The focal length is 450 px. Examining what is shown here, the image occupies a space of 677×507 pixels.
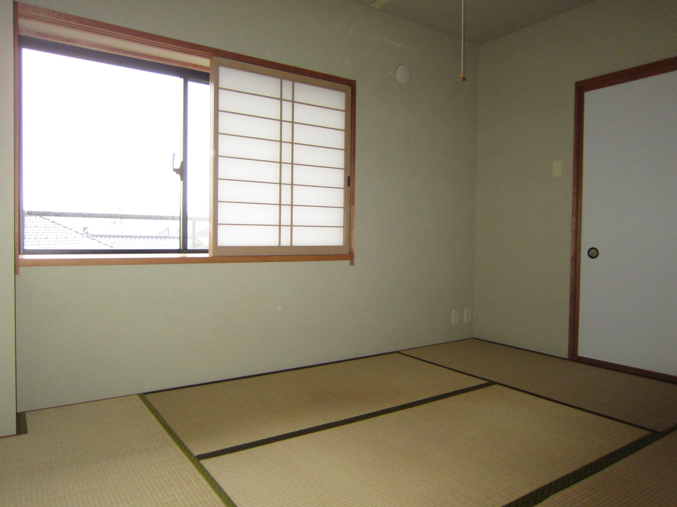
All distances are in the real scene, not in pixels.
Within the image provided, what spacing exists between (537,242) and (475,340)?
43.2 inches

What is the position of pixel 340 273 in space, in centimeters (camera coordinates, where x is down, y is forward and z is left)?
(15, 350, -2)

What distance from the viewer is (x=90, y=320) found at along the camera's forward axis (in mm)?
2537

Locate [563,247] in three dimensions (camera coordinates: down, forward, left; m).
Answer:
(-0.05, 3.70, -1.83)

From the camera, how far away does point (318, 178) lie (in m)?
3.40

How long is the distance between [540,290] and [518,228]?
0.58 metres

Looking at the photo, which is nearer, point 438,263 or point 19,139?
point 19,139

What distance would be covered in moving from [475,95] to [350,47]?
152 centimetres

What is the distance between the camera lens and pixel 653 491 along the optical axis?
1714mm

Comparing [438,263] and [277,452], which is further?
[438,263]

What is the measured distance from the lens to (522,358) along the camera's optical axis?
11.9 ft

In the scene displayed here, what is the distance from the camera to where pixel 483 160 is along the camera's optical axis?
14.2 ft

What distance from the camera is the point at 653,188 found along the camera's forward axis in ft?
10.3

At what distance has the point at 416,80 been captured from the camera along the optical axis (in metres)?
3.90

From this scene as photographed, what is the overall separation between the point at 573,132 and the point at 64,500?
3934mm

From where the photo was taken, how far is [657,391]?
2.89 meters

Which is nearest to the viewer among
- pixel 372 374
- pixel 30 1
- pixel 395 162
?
pixel 30 1

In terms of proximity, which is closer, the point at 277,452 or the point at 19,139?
the point at 277,452

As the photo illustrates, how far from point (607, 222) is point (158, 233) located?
3.71 m

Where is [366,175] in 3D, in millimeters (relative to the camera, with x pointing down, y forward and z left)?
(-624, 3613, -220)

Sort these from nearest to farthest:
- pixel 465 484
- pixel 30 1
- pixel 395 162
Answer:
pixel 465 484 < pixel 30 1 < pixel 395 162

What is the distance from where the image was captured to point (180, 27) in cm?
276

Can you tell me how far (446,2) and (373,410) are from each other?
3.04m
